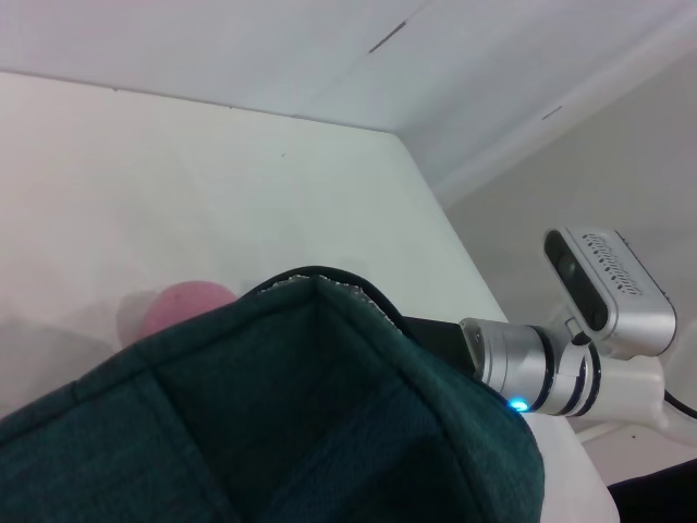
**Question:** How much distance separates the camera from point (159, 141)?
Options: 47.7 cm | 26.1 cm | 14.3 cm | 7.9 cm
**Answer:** 47.7 cm

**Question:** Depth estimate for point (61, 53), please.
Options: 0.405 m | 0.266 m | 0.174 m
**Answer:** 0.405 m

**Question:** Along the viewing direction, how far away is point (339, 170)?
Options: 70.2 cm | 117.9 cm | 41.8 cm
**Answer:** 70.2 cm

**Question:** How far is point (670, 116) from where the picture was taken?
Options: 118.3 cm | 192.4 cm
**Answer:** 118.3 cm

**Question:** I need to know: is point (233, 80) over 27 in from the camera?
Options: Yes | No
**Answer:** No

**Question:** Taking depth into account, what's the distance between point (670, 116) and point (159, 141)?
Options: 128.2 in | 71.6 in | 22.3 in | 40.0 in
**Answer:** 40.0 in

